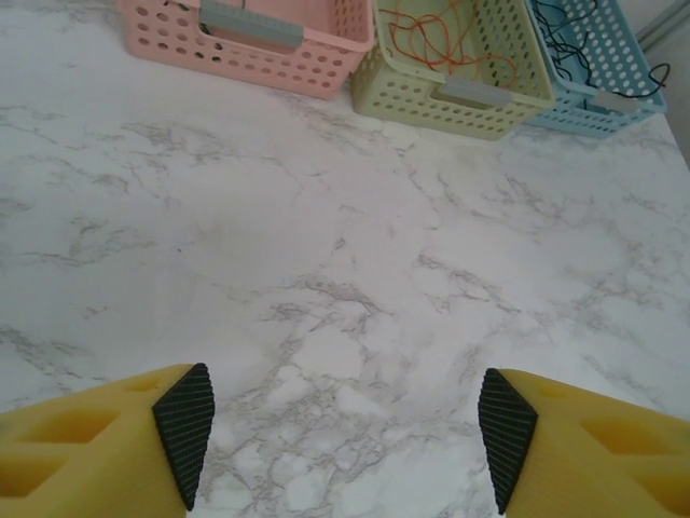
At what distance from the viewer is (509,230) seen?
46.7 cm

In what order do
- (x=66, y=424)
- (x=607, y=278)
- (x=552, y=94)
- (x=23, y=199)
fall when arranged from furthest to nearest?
(x=607, y=278)
(x=552, y=94)
(x=23, y=199)
(x=66, y=424)

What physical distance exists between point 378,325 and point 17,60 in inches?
14.07

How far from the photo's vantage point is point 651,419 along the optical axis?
0.228ft

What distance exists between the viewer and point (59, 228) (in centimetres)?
29.5

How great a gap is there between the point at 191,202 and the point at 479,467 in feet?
1.066

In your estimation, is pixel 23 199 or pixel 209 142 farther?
pixel 209 142

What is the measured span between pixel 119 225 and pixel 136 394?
10.75 inches

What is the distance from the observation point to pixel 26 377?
25.8cm

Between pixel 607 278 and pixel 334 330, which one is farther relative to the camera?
pixel 607 278

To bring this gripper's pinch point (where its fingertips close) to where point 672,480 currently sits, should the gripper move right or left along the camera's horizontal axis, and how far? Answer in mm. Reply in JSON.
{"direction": "right", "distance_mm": 46}

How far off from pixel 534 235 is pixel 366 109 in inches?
9.36

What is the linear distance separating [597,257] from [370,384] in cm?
35.1

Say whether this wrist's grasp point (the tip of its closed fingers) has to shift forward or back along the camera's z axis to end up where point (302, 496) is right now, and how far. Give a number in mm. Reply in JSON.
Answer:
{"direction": "forward", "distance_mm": 198}

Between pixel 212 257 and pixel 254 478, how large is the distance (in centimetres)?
16.3

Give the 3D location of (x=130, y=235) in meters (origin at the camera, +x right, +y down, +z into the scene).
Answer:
(-0.158, -0.017, 0.312)

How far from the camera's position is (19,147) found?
0.304 metres

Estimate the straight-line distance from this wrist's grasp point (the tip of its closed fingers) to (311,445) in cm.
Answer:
23.9

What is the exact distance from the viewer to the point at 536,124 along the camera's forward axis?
0.550m

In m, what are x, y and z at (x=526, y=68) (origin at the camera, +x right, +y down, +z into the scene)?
(0.211, -0.217, 0.478)

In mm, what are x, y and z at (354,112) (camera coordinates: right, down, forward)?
(12, -152, 441)

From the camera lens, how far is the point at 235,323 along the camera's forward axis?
318 millimetres

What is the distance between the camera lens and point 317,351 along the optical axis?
33.5cm

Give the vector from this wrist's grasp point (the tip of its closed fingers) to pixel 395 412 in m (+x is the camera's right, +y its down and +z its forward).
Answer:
(0.041, 0.095, 0.246)

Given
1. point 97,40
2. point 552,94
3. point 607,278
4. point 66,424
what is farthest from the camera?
point 607,278

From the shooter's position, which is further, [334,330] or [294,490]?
[334,330]

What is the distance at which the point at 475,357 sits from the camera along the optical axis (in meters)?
0.390
